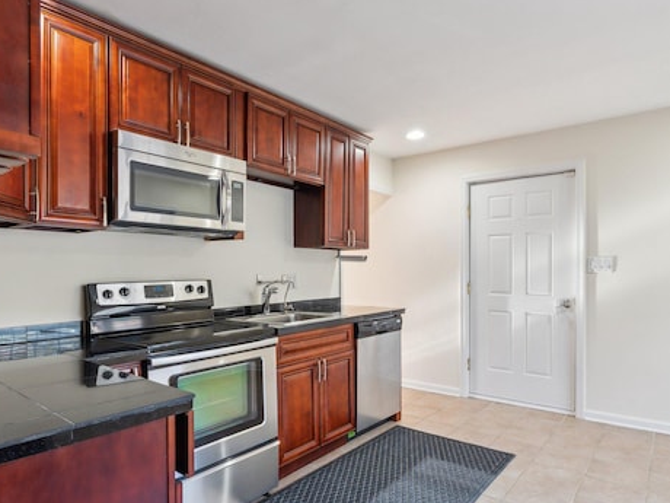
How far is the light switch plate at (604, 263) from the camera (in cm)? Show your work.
Edge pixels: (587, 264), (617, 264)
Actual span ≈ 23.9 cm
Apparent span = 617 - 587 = 30 px
Focal length ≈ 460 px
Distance = focal length × actual span / apparent span = 460 × 23.9 / 30 = 366.5 cm
